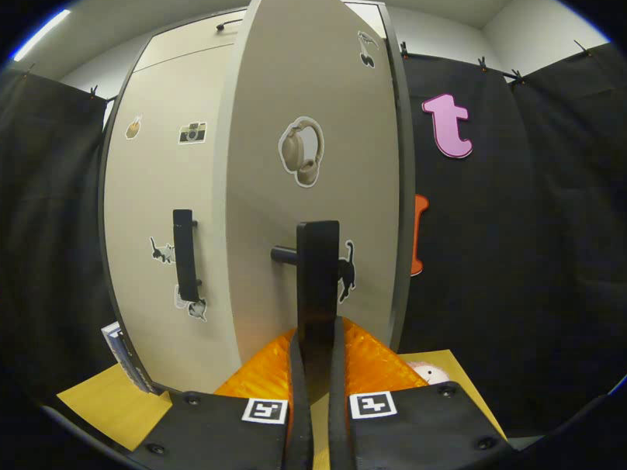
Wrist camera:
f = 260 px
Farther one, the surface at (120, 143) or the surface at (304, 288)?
the surface at (120, 143)

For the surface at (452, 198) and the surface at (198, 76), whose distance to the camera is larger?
the surface at (452, 198)

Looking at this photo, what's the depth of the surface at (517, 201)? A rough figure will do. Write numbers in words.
twenty-nine centimetres

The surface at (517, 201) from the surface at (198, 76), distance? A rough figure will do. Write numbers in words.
forty-four centimetres

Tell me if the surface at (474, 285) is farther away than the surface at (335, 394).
yes

